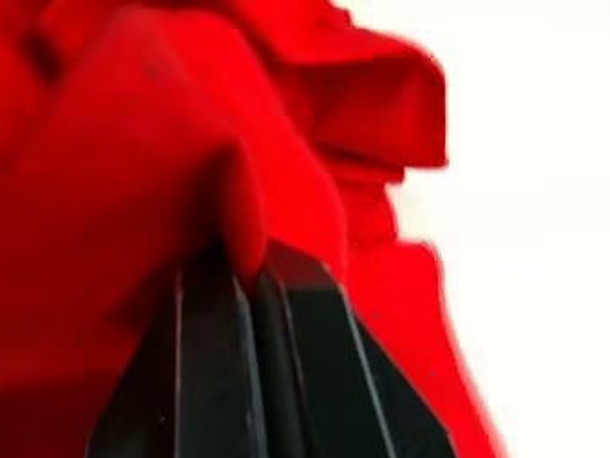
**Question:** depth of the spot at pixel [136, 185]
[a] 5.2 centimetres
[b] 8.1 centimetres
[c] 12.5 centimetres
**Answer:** [b] 8.1 centimetres

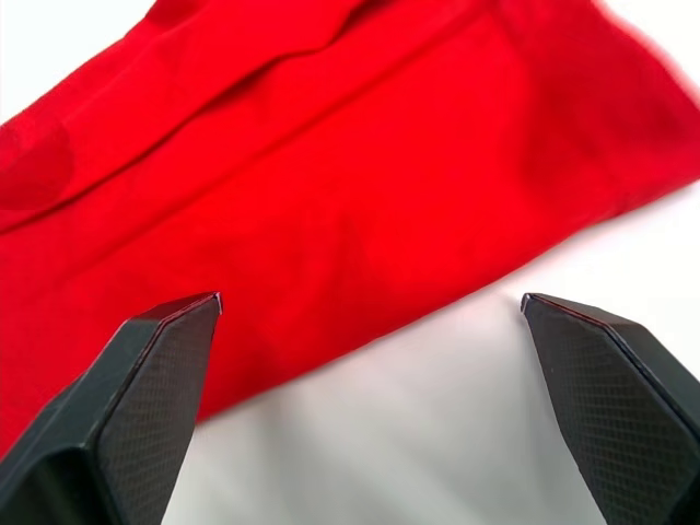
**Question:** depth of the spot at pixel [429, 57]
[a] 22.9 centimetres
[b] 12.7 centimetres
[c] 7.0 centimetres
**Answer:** [b] 12.7 centimetres

